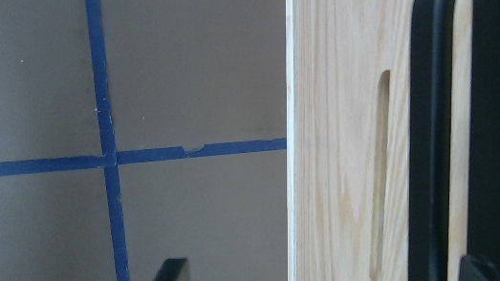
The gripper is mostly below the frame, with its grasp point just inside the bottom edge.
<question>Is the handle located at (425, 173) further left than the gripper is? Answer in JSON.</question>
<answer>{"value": false}</answer>
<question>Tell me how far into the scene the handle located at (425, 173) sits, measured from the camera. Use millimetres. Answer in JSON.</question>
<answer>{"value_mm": 131}</answer>
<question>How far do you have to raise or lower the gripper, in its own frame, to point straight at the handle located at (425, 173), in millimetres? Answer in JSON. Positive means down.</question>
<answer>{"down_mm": -41}</answer>
